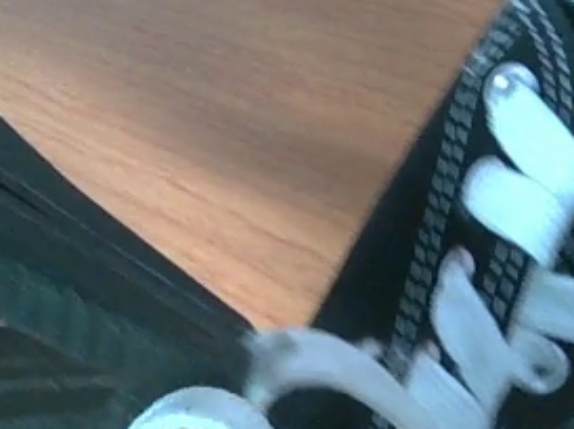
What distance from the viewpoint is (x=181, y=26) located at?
0.807 feet

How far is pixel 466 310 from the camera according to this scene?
0.423ft

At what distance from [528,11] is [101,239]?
0.09 meters

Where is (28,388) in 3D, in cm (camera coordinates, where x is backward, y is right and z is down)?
(-11.1, -3.5, 2.4)

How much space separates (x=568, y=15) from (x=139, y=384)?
94mm

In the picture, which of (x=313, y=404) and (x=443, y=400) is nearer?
(x=443, y=400)

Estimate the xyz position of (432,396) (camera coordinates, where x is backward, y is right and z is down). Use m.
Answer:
(-0.126, 0.022, 0.028)

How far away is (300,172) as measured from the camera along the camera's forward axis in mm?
210

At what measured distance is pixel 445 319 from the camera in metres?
0.13

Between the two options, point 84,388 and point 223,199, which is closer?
point 84,388

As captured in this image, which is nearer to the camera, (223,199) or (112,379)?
(112,379)

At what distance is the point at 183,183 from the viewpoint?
229mm

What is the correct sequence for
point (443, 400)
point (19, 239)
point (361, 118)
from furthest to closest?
point (361, 118) > point (443, 400) > point (19, 239)

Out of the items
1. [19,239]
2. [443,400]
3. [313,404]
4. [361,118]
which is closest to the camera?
[19,239]

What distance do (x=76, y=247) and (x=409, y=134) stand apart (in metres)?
0.11

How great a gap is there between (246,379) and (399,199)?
0.206 ft

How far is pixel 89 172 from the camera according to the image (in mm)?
250

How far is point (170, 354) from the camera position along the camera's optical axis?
10.1 centimetres

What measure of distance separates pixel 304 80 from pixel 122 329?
0.425ft

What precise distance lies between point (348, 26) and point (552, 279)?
0.11m

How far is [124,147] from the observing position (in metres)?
0.24

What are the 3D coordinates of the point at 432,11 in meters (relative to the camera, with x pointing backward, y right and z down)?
(-0.201, 0.035, -0.050)

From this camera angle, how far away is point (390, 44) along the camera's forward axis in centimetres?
20.5
